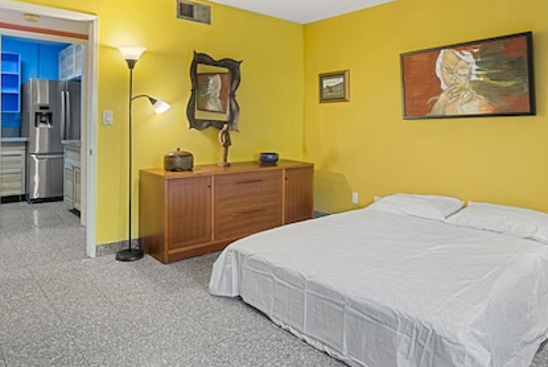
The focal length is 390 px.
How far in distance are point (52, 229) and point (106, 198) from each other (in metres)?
1.36

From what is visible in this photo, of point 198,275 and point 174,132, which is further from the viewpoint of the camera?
point 174,132

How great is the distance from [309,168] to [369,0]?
1.87 m

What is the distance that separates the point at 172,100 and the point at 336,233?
206 centimetres

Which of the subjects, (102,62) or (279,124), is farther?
(279,124)

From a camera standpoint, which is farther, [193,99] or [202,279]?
[193,99]

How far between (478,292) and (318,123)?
3170 mm

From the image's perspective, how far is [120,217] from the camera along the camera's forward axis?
3.63 meters

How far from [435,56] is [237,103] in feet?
6.58

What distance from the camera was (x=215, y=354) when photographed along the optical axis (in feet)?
7.01

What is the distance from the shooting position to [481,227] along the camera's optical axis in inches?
122

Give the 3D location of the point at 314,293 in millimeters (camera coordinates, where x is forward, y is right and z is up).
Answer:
(2217, 215, -591)

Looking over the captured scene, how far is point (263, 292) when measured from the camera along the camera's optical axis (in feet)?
8.34

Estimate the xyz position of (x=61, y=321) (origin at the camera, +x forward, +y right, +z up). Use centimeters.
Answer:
(240, -130, -83)

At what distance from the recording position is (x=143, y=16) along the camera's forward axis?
137 inches

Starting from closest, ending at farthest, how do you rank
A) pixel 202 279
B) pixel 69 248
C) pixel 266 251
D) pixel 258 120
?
pixel 266 251 → pixel 202 279 → pixel 69 248 → pixel 258 120

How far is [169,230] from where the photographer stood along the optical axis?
3361 millimetres

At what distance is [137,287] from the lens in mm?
2934

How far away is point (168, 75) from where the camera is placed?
374 cm

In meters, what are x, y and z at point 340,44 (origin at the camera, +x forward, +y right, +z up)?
(4.52, 0.76, 1.63)

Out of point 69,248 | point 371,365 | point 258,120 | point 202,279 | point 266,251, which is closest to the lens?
point 371,365

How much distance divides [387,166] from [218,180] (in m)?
1.82

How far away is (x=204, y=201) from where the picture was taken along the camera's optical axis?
3.57 meters
